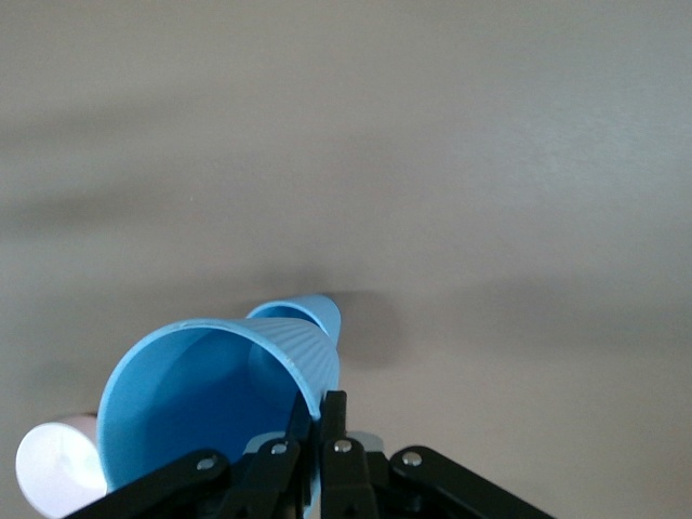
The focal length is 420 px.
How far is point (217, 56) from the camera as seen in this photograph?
0.43 metres

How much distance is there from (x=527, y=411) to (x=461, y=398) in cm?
6.6

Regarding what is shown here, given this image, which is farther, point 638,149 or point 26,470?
point 26,470

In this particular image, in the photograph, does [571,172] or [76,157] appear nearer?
[571,172]

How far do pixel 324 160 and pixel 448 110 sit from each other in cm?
13.0

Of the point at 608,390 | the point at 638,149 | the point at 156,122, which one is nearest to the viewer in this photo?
the point at 638,149

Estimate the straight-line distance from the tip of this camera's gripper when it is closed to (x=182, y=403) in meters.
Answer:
0.07

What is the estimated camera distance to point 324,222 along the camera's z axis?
0.43 meters

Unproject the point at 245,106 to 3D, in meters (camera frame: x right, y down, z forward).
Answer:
(-0.107, -0.161, 0.434)

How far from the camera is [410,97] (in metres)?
0.41

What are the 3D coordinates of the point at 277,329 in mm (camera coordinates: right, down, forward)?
(-28, 26, 163)

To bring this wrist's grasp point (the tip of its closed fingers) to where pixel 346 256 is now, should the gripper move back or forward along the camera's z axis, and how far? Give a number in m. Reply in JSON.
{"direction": "forward", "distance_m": 0.273}

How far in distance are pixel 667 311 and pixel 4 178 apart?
0.74m

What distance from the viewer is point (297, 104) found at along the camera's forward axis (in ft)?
1.39

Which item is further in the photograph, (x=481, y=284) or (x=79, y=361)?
(x=79, y=361)

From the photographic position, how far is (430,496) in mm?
97

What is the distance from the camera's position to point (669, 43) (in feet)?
1.19

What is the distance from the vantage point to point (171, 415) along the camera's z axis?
0.577 ft

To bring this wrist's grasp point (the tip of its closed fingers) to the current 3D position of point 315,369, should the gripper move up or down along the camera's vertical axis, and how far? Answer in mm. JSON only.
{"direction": "up", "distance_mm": 19}

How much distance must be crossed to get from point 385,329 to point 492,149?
0.21 meters

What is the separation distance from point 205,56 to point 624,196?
1.431 ft

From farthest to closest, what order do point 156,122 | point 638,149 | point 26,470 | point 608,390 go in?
1. point 26,470
2. point 156,122
3. point 608,390
4. point 638,149

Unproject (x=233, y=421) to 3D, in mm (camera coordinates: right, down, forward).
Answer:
(-58, 80, 209)

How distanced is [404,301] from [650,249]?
0.23 metres

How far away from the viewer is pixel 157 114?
0.45 meters

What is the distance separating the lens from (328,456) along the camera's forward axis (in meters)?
0.11

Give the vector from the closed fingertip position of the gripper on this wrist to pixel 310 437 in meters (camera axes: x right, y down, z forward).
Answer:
(-0.001, -0.003, -0.030)
